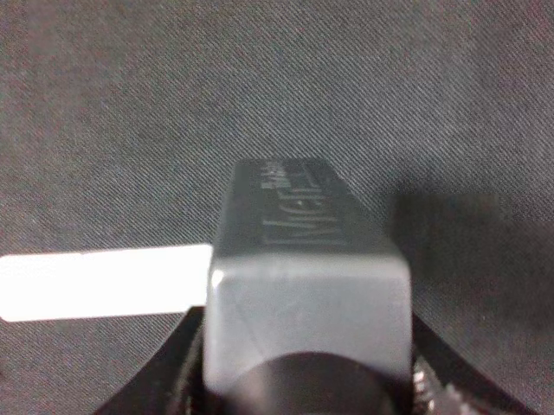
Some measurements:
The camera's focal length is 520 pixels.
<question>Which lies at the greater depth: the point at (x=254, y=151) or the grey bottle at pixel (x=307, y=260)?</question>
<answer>The point at (x=254, y=151).</answer>
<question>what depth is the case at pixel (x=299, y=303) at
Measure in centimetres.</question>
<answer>About 9.3 centimetres.</answer>
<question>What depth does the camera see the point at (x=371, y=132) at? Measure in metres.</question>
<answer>About 0.276 metres.</answer>
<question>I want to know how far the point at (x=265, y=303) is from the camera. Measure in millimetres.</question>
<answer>About 92 millimetres.</answer>
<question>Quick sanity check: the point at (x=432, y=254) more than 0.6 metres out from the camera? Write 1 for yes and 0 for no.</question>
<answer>0</answer>
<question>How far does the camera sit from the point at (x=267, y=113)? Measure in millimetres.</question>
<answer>About 278 millimetres.</answer>
